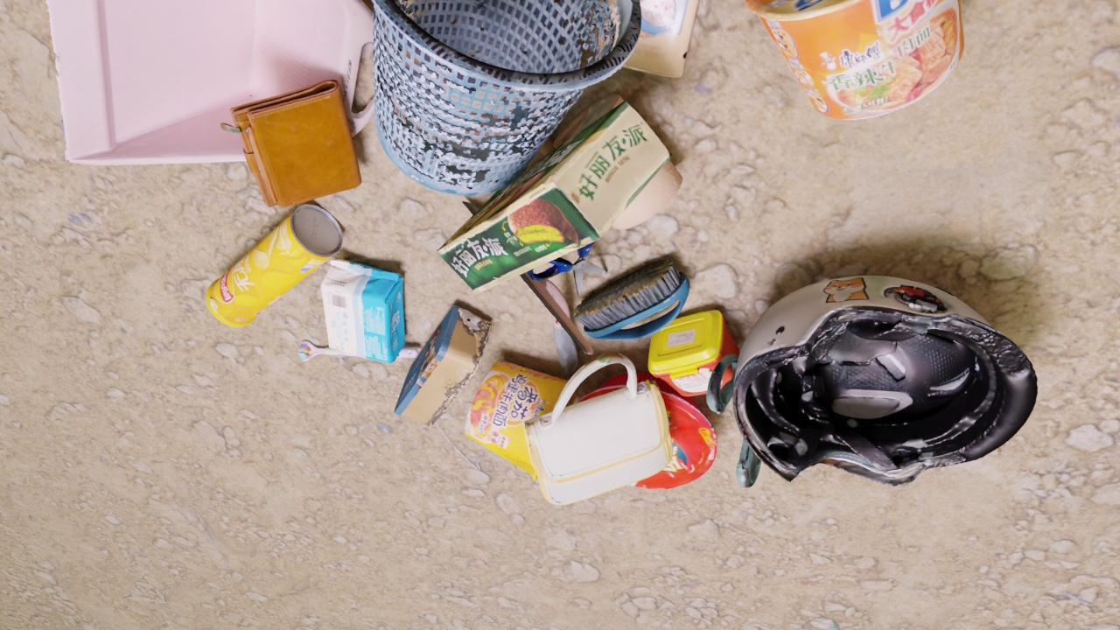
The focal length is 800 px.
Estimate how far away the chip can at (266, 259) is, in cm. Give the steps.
Opposite edges: (216, 319), (332, 215)
True span across the line of sight ≈ 19.4 cm
Apparent span = √((332 − 216)² + (319 − 215)²) = 156 px
Depth = focal length × true span / apparent span = 800 × 19.4 / 156 = 99.5 cm
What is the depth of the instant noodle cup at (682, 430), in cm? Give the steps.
Opposite edges: (619, 374), (690, 482)
True span across the line of sight ≈ 16.6 cm
Apparent span = √((690 − 619)² + (482 − 374)²) = 129 px
Depth = focal length × true span / apparent span = 800 × 16.6 / 129 = 102.9 cm
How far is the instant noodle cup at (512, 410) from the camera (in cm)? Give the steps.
Opposite edges: (527, 367), (499, 456)
True span across the line of sight ≈ 11.9 cm
Apparent span = √((527 − 499)² + (456 − 367)²) = 93 px
Depth = focal length × true span / apparent span = 800 × 11.9 / 93 = 102.4 cm
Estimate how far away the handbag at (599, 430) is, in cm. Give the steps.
Opposite edges: (528, 451), (665, 407)
True span across the line of sight ≈ 16.3 cm
Apparent span = √((665 − 528)² + (451 − 407)²) = 144 px
Depth = focal length × true span / apparent span = 800 × 16.3 / 144 = 90.6 cm
